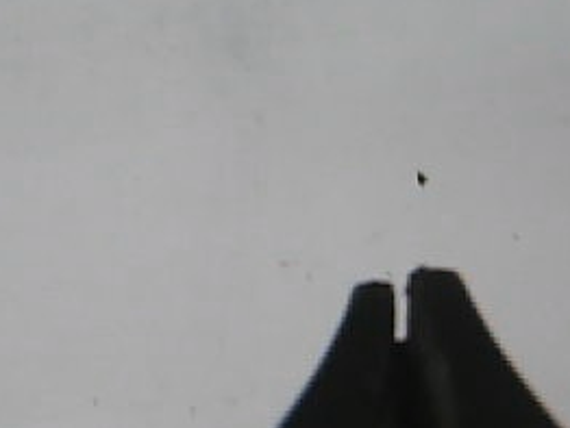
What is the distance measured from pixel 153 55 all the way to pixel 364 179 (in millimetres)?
106

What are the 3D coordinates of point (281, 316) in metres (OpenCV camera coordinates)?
(-0.001, 0.034, 0.372)

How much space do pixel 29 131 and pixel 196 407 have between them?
0.134 meters

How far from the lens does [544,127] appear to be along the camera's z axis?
15.69 inches

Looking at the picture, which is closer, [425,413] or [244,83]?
[425,413]

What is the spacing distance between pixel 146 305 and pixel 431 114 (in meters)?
0.126

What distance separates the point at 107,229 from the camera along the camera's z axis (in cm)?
39.8

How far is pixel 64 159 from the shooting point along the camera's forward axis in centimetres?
41.6

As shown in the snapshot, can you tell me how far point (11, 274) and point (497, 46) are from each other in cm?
20.1

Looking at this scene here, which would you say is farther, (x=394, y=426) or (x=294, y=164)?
(x=294, y=164)

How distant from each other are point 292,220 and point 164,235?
0.150 feet

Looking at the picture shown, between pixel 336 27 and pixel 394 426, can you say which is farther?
pixel 336 27

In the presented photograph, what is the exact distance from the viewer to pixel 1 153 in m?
0.421

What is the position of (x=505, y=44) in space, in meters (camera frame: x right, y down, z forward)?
(0.088, -0.067, 0.421)

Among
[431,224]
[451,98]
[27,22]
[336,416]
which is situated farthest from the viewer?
[27,22]

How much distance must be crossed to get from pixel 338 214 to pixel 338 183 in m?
0.013

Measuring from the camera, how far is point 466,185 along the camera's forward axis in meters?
0.389

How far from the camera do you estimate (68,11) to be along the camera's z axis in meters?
0.455

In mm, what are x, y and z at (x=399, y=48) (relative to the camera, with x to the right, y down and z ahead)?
(46, -66, 426)

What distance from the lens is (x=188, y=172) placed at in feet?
1.332

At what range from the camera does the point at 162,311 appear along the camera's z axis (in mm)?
378

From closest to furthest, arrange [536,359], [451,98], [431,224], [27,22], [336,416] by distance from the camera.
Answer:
[336,416] → [536,359] → [431,224] → [451,98] → [27,22]

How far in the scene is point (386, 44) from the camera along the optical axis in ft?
1.403
